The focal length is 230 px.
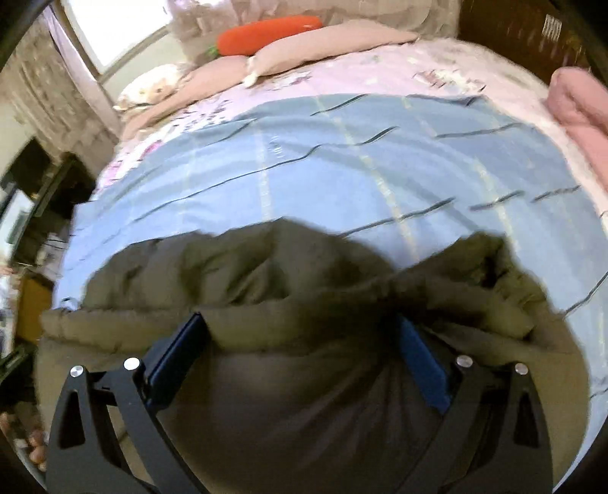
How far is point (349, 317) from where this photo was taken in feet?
0.324

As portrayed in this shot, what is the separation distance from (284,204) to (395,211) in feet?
0.473

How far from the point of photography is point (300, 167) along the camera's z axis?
0.341 m

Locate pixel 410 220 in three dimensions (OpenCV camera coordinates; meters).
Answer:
(0.123, -0.030, 0.240)

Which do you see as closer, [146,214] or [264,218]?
[264,218]

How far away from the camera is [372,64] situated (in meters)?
0.539

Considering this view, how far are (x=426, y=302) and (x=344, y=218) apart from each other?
18.5cm

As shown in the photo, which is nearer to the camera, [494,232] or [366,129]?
[494,232]

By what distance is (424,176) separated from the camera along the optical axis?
0.861 ft

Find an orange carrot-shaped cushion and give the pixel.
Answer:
(265, 32)

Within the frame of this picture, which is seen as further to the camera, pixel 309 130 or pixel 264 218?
pixel 309 130

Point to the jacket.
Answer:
(265, 274)

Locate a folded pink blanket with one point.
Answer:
(581, 113)

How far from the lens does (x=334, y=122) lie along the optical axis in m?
0.377

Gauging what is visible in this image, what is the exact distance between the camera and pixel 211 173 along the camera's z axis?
1.319 feet

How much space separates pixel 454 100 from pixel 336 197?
0.388 m

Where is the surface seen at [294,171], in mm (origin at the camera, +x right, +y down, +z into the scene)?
(-10, -115, 340)

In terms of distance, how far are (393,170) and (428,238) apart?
11.1 cm

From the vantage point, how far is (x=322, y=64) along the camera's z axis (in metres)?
0.618

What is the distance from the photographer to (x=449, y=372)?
56 mm
